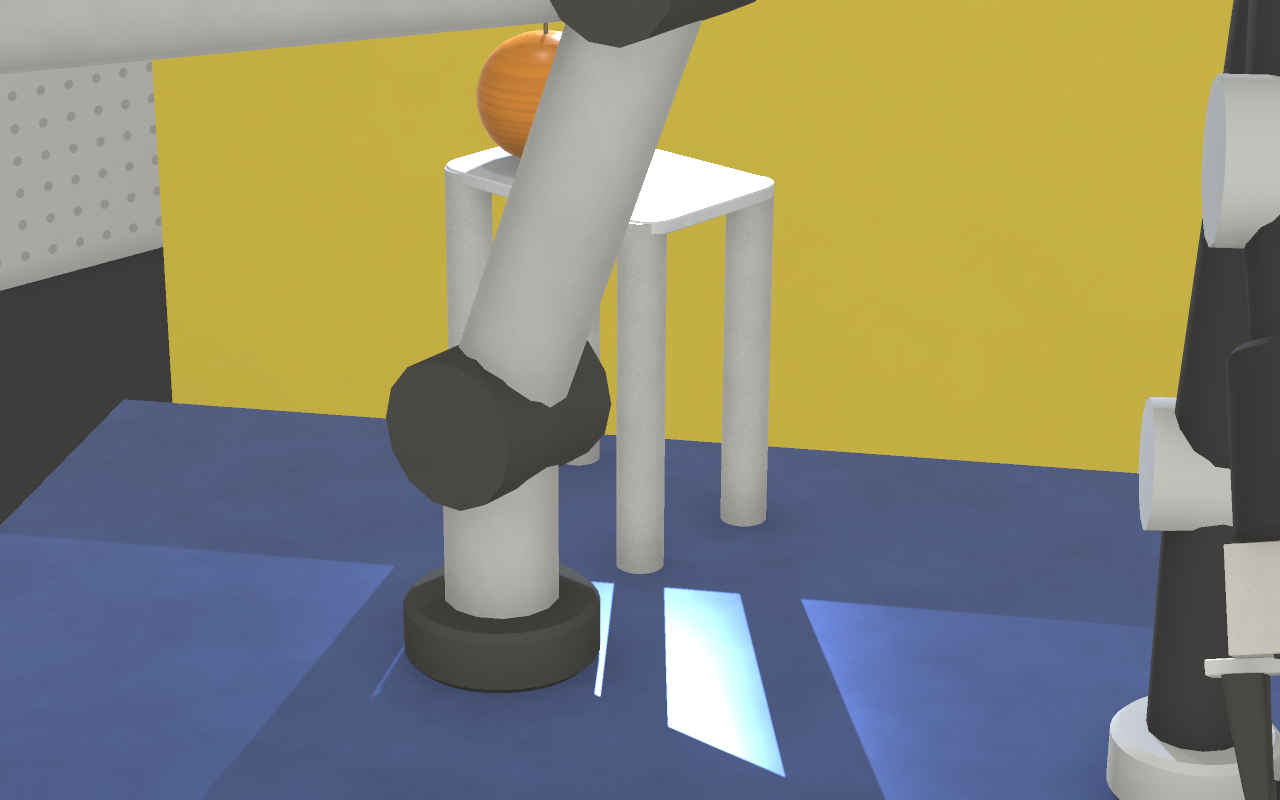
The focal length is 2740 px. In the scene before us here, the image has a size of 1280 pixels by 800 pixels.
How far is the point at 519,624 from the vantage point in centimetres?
145.3

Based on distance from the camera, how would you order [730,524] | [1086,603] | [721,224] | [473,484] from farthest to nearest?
1. [721,224]
2. [730,524]
3. [1086,603]
4. [473,484]

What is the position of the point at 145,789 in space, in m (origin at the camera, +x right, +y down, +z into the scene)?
(-0.245, 0.193, 1.357)

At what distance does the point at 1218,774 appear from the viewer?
1.313 meters

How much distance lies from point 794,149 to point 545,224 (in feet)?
1.675

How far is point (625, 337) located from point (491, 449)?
0.172 m

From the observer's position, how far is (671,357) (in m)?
1.904

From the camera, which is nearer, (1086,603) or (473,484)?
(473,484)

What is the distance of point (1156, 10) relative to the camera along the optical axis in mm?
1758

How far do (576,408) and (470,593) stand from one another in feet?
0.380

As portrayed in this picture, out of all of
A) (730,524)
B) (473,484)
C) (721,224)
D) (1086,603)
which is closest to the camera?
(473,484)

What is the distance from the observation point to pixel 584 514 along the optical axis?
1.675 meters

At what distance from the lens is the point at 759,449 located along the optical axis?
164.5 cm

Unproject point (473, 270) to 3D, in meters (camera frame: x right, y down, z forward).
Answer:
(-0.099, -0.077, 1.628)

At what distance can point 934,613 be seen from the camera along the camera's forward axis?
154.9cm

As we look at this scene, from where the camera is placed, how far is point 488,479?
1.407m

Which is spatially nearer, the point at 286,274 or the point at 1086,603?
the point at 1086,603

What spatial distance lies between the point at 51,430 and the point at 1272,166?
10.066ft

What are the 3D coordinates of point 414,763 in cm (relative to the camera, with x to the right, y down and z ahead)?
(-11.4, 18.4, 138.3)

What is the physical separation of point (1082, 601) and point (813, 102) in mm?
427

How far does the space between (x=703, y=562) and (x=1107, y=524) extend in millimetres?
254

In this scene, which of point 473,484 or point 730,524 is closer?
point 473,484

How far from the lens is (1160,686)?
1330mm
